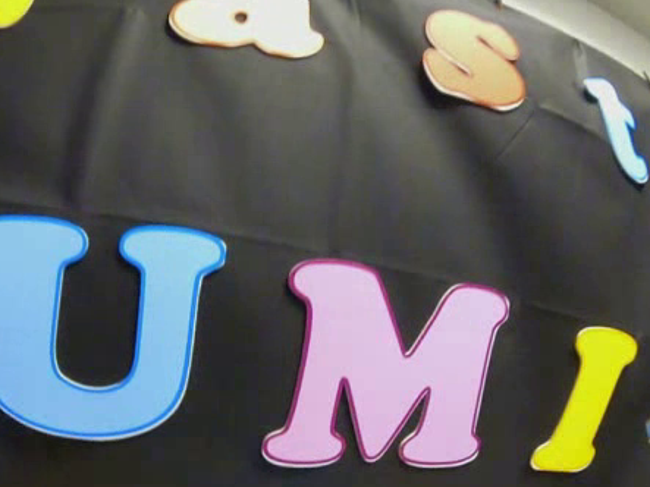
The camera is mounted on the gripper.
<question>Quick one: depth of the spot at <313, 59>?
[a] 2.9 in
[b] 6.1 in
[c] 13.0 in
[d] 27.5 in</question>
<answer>d</answer>
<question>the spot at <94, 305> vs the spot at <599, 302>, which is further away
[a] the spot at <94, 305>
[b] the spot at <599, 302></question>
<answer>b</answer>
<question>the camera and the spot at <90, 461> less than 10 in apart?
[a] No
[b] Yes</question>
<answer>a</answer>
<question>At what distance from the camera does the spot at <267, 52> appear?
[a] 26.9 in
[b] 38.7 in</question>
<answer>a</answer>
